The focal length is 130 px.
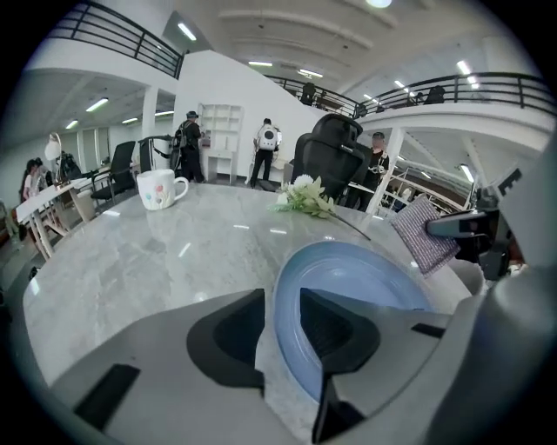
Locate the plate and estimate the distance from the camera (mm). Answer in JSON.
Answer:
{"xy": [357, 279], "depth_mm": 202}

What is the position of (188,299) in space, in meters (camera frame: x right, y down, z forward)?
(-0.114, 0.091, 0.129)

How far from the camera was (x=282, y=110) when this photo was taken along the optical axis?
8.691 ft

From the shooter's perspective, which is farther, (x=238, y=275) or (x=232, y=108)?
(x=232, y=108)

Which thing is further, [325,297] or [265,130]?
[265,130]

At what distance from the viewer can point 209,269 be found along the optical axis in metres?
0.17

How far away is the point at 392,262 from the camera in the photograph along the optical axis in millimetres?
271

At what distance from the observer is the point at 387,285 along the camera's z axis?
7.35 inches

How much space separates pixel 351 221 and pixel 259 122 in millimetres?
3520

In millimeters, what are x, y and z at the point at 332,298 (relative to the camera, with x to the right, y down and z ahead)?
(35, 51, 81)

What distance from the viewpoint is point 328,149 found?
643 mm

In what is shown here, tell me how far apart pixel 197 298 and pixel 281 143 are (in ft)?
11.86

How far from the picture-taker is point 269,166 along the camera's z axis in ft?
9.64

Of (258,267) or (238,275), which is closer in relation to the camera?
(238,275)

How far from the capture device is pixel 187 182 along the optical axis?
1.000 feet

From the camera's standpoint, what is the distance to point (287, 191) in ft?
1.40

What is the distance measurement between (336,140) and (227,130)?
11.029ft

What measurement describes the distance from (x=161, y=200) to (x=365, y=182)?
205.5 cm
